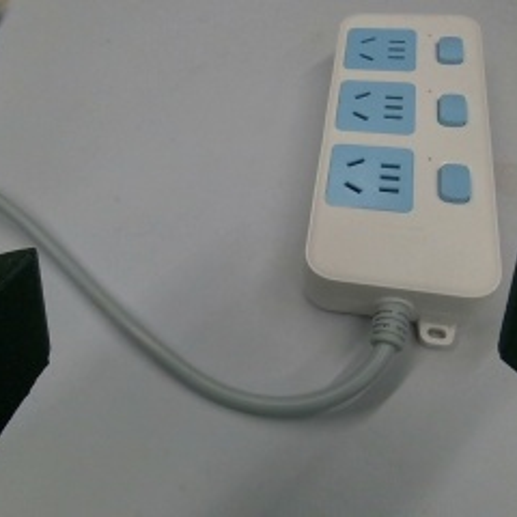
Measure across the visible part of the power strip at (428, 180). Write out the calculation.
Real span: about 6.9 cm
Edges: (317, 180), (492, 180)
Span in the image = 492 - 317 = 175 px
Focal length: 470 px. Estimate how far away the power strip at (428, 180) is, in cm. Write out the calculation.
Distance = focal length * real span / span in the image = 470 * 6.9 / 175 = 18.5 cm
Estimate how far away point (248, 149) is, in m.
0.249
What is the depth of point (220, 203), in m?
0.233
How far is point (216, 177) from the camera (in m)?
0.242
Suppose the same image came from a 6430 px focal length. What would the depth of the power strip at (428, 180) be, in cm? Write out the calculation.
Distance = focal length * real span / span in the image = 6430 * 6.9 / 175 = 253.5 cm
